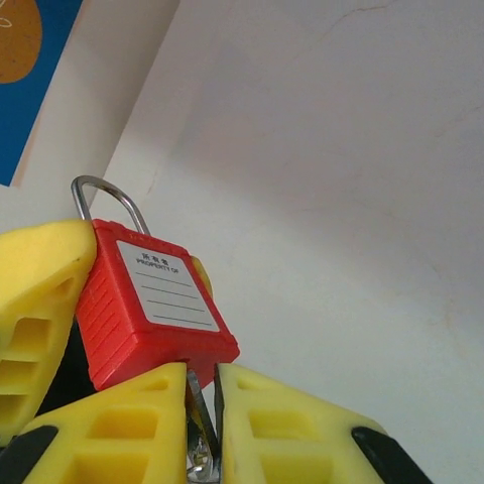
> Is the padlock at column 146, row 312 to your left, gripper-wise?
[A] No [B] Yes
B
